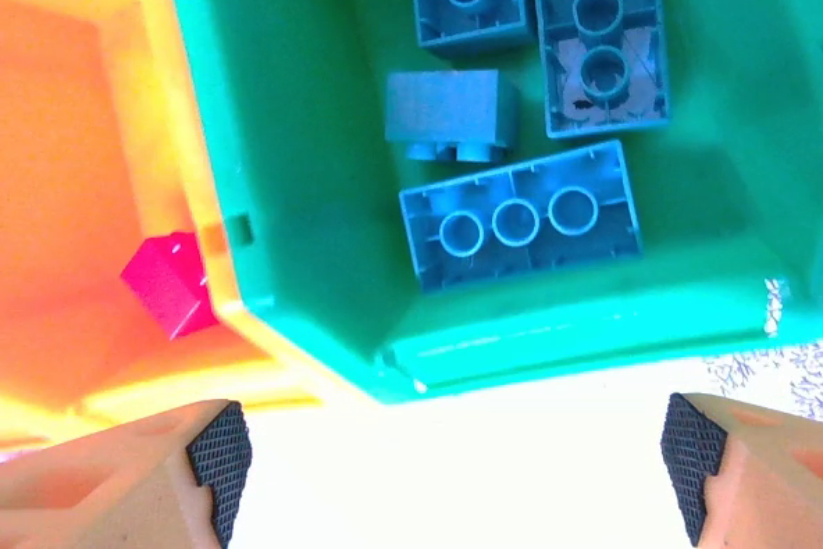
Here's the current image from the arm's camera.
**would the red brick at column 167, row 285 travel farther from the camera or closer to it on its way to the smooth green bin at column 278, row 160?**
closer

**The spot occupied by the orange-yellow bin at column 82, row 91 is where the red brick at column 167, row 285 needs to end up; what move in the camera's left/right, up/down and forward/back directions gets it there? Report lengths in centimetres.**
left by 5.2, up by 7.4, forward by 3.2

**To bring the orange-yellow bin at column 82, row 91 to the smooth green bin at column 278, row 160, is the motion to the right or to the left in the image?**
right

